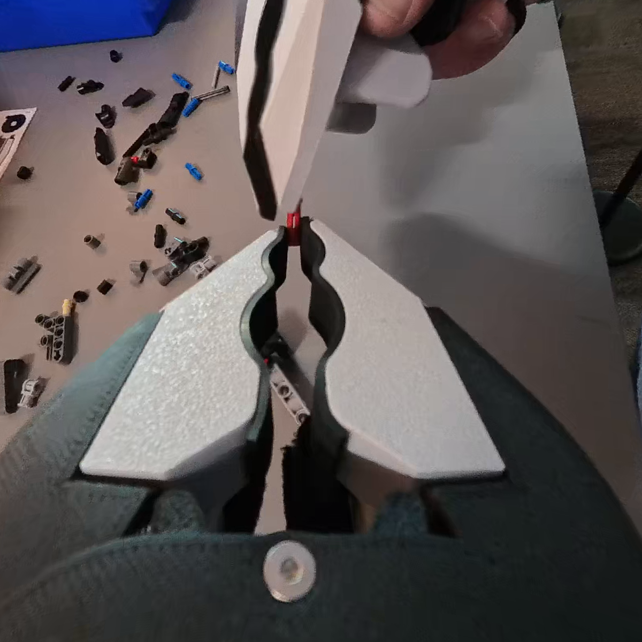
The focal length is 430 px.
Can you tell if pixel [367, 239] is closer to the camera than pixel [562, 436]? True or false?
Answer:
false
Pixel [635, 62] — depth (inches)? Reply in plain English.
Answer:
The camera sees pixel [635, 62] at a depth of 55.8 in.
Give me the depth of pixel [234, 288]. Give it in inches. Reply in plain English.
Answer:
Measured from the camera, pixel [234, 288] is 3.9 in away.
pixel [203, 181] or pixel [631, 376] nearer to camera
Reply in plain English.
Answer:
Between pixel [203, 181] and pixel [631, 376], the one more in the foreground is pixel [631, 376].
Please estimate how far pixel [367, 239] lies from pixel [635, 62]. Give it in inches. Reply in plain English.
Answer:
A straight line from pixel [367, 239] to pixel [635, 62] would be 69.3 in long.
